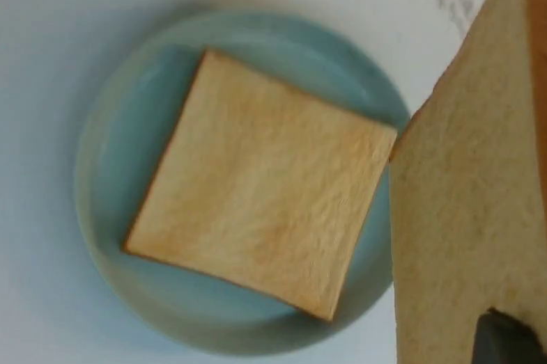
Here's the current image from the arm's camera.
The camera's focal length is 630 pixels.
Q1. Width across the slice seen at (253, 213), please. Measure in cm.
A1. That'd be about 10.4 cm.

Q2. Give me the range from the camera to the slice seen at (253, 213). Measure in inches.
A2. Somewhere near 12.1 in.

